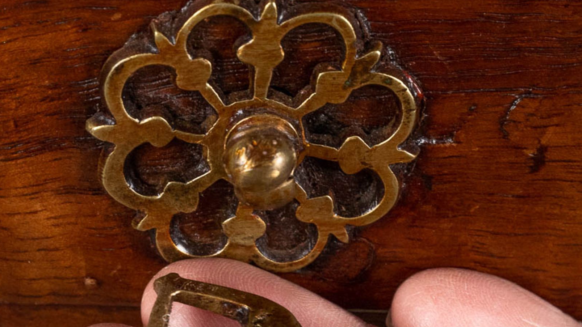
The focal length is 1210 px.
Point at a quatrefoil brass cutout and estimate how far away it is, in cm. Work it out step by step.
Location: (254, 129)
Edges: (87, 123), (410, 132)
Apparent span = √((410 - 87)² + (132 - 123)²) = 323 px
Actual span ≈ 4.3 cm
Depth = focal length × actual span / apparent span = 1210 × 4.3 / 323 = 16.1 cm
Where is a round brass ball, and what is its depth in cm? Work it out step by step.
Location: (262, 160)
Edges: (259, 114), (265, 209)
Apparent span = √((265 - 259)² + (209 - 114)²) = 95 px
Actual span ≈ 1.3 cm
Depth = focal length × actual span / apparent span = 1210 × 1.3 / 95 = 16.6 cm
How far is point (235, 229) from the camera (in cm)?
17.3
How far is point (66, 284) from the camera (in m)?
0.180
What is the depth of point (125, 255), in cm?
17.8
